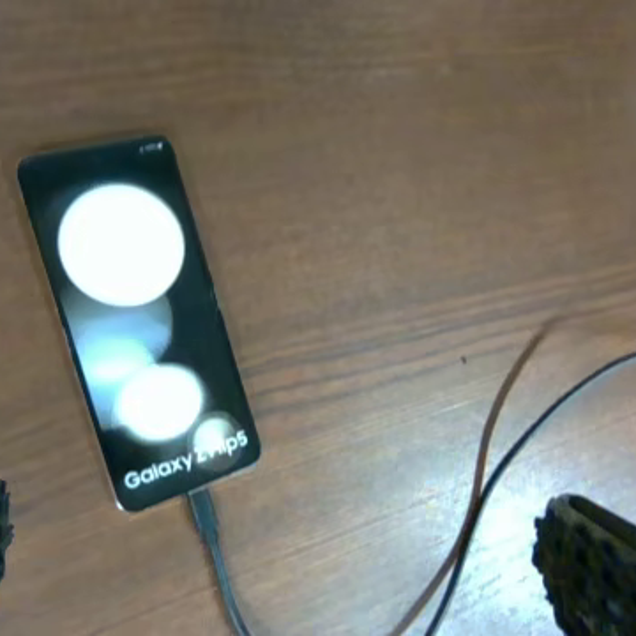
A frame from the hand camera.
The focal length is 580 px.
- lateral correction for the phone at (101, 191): left
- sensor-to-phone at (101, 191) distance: 10in
